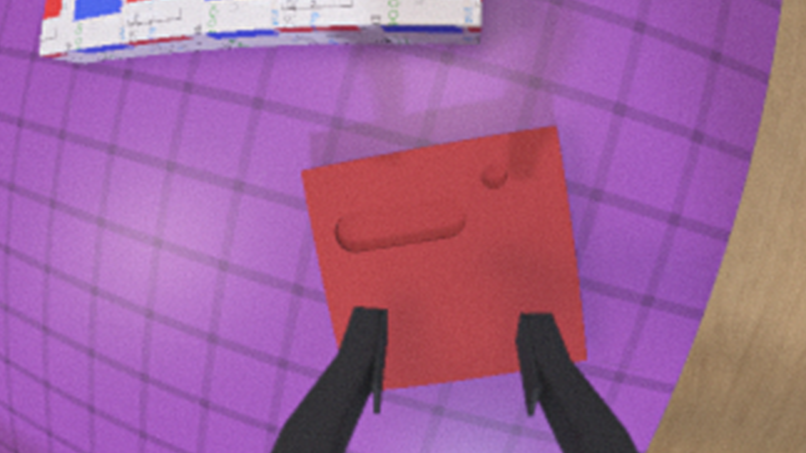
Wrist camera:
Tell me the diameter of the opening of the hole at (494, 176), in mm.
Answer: 11
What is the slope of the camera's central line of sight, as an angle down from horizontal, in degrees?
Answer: 79
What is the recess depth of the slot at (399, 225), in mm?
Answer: 4
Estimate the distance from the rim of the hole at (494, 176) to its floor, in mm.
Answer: 4
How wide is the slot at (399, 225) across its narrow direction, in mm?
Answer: 17
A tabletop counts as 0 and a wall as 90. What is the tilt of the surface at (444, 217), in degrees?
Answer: 0
